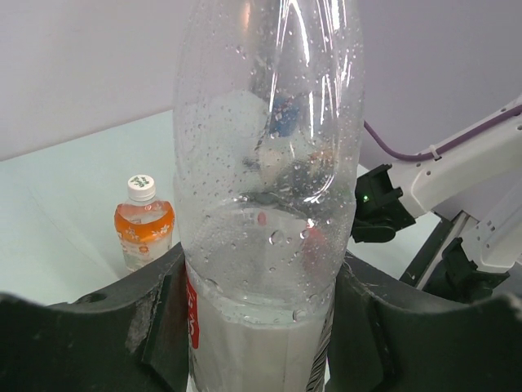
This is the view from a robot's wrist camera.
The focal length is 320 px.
In the real world, how wide is the white cap (mm)? Answer in a sentence.
Answer:
That'd be about 29 millimetres.
Distance from the white cap near [140, 185] to the bottle near [143, 220] (mm)? Tell me briefly.
Answer:
Approximately 43 millimetres.
distance camera the bottle near [143, 220]
Use mm. Answer in a sentence.
Answer:
The camera is 375 millimetres from the bottle near [143, 220].
